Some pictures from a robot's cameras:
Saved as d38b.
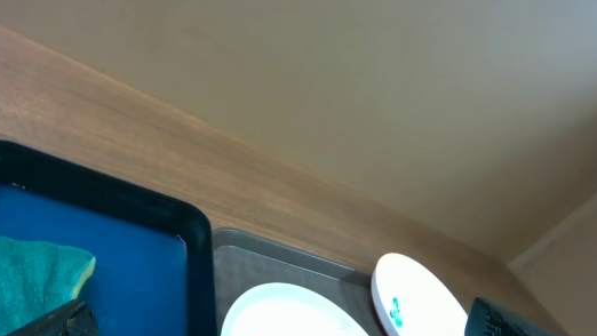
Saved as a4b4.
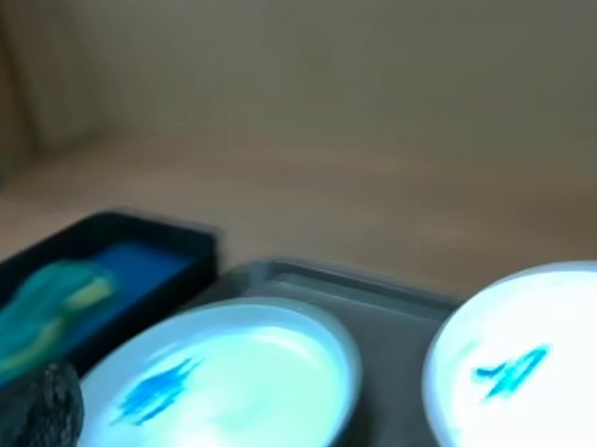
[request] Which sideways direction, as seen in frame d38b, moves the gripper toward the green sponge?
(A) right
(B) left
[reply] B
